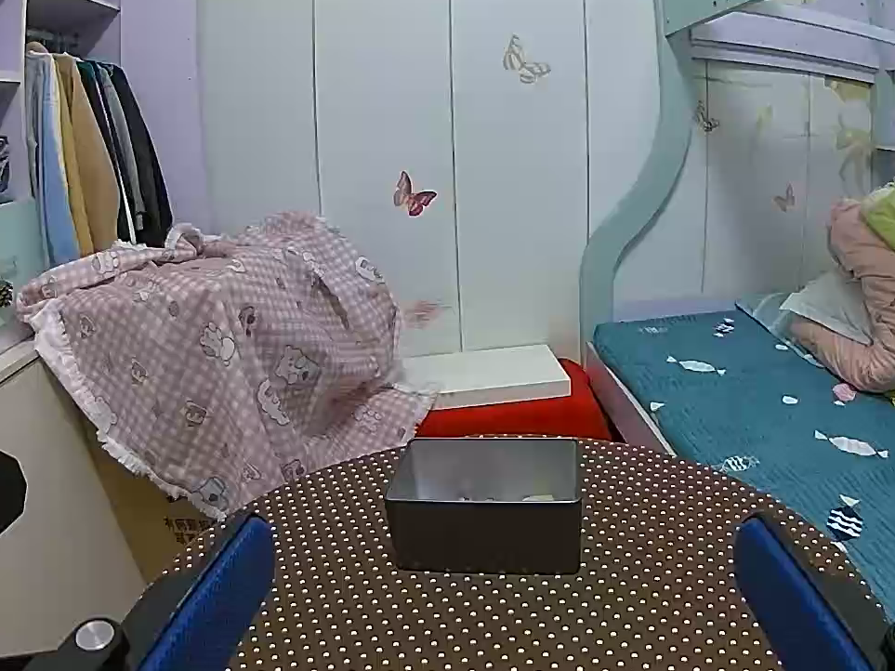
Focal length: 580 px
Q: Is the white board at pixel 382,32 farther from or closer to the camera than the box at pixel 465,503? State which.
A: Farther
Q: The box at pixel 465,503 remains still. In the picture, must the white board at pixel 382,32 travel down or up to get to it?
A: Down
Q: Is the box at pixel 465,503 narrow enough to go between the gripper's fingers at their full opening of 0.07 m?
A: No
